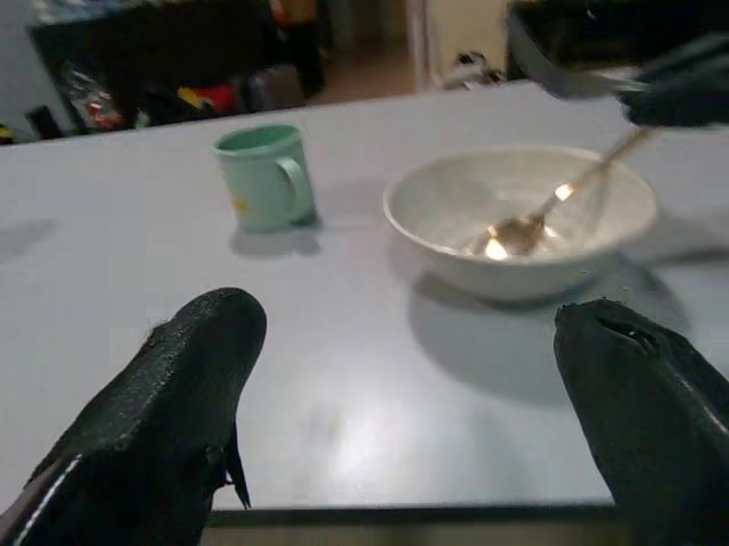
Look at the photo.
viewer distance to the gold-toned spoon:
12.4in.
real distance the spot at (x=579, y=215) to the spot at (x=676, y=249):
3.2in.
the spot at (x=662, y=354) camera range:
2.8in.
